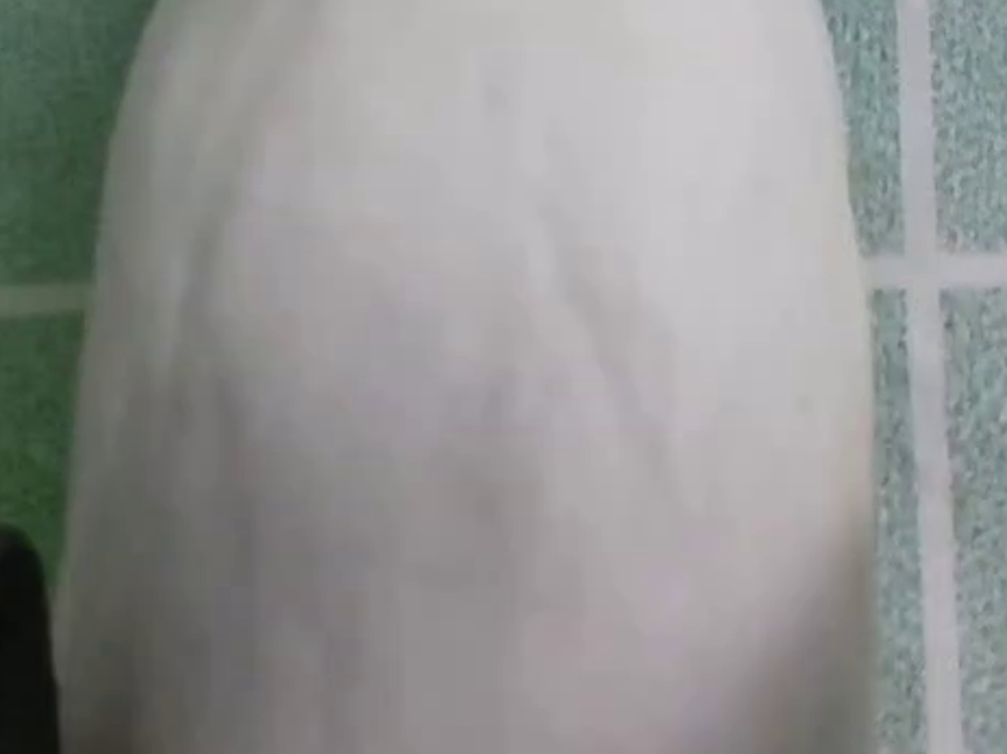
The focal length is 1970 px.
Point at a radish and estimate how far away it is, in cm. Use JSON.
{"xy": [468, 581], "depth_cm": 11.2}
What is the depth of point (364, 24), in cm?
12.1
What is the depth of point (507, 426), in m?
0.112
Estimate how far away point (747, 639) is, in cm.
11.1
